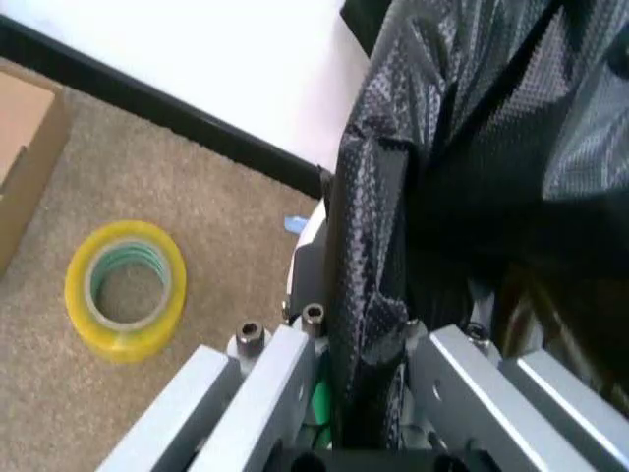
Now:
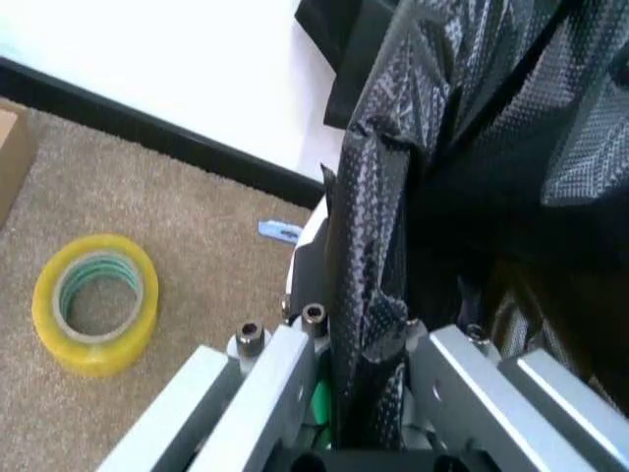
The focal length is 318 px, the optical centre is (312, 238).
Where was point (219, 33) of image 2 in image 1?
[258, 24]
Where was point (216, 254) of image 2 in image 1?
[242, 247]
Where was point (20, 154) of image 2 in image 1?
[55, 133]
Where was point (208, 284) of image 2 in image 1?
[234, 278]
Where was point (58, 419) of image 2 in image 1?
[86, 402]
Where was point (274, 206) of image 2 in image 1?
[300, 203]
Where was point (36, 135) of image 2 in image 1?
[71, 114]
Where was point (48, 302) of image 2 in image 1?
[79, 284]
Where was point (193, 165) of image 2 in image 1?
[221, 155]
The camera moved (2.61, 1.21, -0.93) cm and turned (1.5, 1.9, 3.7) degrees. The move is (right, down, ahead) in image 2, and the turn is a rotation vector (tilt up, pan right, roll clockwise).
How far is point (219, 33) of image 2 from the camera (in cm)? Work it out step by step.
Match in image 1: (258, 24)
Lens distortion: small, but non-square pixels can throw off triangulation
Estimated depth ≈ 39.5 cm
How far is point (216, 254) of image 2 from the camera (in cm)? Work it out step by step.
Match in image 1: (242, 247)
Lens distortion: small
With the camera's turn undone = (242, 247) rotated by (-1.5, -1.9, -3.7) degrees = (232, 260)
Parallax in x = 232 - 216 = 16 px
Pixels from centre = 232 - 312 = -80 px
Depth = (focal length * move right - pixels from centre * move ahead) / parallax = (318 * 2.61 - (-80) * (-0.93)) / 16 = (829.98 - 74.4) / 16 = 755.58 / 16 = 47.2 cm
